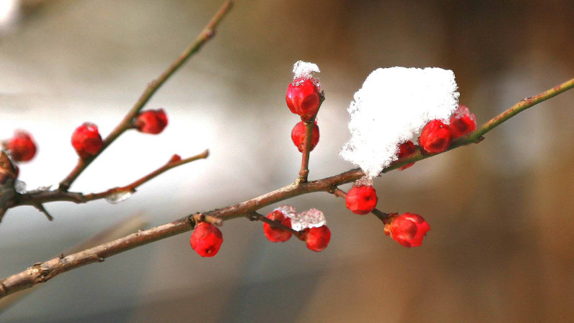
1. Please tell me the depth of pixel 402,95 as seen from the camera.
Roughly 147 mm from the viewpoint.
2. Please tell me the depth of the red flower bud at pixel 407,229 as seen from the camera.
Roughly 139 mm from the viewpoint.
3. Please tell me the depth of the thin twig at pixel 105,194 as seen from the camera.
Roughly 138 mm from the viewpoint.
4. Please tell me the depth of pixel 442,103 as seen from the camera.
Roughly 140 mm from the viewpoint.
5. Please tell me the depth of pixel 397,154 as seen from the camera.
Roughly 135 mm from the viewpoint.
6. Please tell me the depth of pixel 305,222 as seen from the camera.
Roughly 157 mm from the viewpoint.
